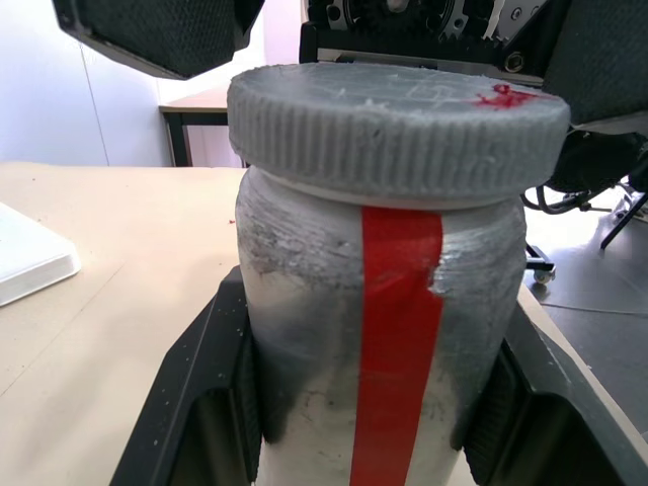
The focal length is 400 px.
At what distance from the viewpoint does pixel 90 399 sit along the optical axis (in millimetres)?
243

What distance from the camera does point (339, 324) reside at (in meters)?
0.055

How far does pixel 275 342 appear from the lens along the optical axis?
60 millimetres

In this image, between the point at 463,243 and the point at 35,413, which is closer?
the point at 463,243

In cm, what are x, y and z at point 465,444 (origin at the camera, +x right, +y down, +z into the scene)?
(2.6, 3.6, 7.1)

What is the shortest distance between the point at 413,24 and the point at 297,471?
11.1 cm

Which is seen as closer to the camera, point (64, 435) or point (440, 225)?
point (440, 225)

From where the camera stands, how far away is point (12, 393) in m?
0.246

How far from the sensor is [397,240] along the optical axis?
0.173ft

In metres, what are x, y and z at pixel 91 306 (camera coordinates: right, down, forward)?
(-0.193, 0.051, 0.329)

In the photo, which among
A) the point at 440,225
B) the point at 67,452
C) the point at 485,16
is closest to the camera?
the point at 440,225

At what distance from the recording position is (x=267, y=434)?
0.073 metres

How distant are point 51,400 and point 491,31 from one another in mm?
295

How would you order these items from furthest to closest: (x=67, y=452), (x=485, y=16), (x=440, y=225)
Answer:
(x=67, y=452) > (x=485, y=16) > (x=440, y=225)

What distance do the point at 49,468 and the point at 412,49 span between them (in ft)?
0.833

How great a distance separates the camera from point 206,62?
2.99 inches

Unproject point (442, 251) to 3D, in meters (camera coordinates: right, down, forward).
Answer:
(0.016, 0.001, 0.054)

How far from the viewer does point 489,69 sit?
0.366ft

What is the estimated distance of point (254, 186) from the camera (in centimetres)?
5.9

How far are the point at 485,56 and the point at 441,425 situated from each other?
0.097 meters

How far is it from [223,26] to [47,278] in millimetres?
366

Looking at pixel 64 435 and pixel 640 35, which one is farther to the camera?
pixel 64 435
